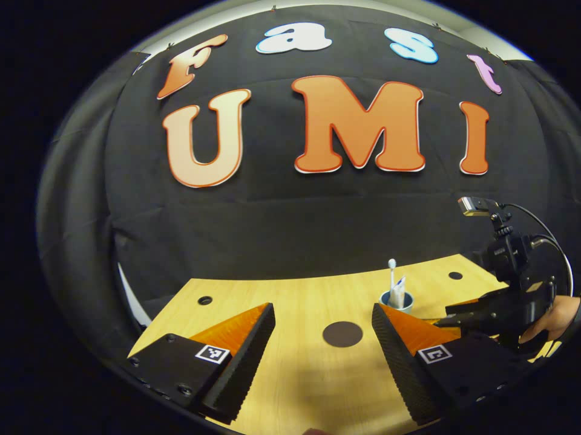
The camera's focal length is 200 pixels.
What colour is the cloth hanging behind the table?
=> The cloth is black.
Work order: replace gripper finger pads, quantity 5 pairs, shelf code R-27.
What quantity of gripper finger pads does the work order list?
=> 5 pairs
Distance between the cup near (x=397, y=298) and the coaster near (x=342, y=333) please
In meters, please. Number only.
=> 0.148
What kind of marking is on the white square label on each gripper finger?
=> A black-and-white square tag pattern
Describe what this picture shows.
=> A fisheye view past two black and orange gripper fingers shows a light wooden table with a dark round disc and a small cup holding a toothbrush, a second device at the right, and large letters reading "Fast UMI" on a dark cloth behind.
